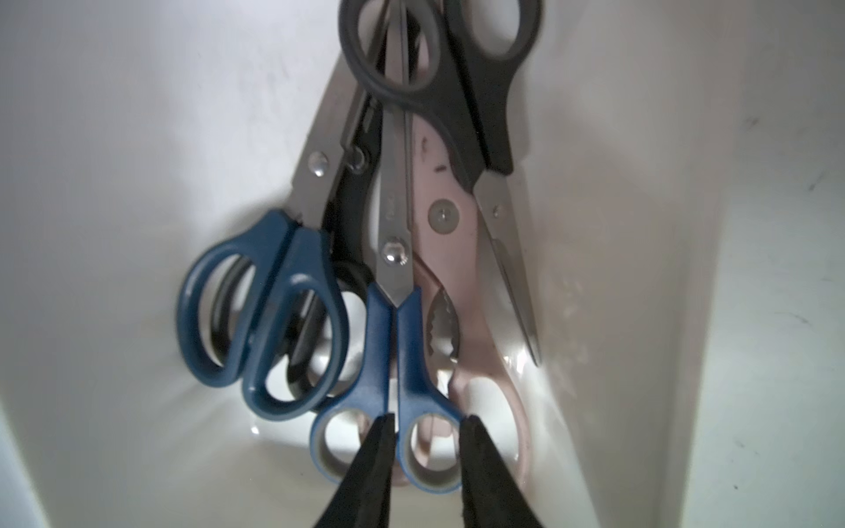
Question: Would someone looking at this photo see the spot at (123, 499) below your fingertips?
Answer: Yes

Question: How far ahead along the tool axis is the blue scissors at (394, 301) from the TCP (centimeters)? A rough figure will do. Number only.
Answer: 2

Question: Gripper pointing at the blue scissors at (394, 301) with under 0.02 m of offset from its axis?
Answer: No

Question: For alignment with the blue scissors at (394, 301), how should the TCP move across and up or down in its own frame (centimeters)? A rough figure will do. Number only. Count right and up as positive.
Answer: (-1, 3)

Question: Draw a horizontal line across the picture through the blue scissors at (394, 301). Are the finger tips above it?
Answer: No

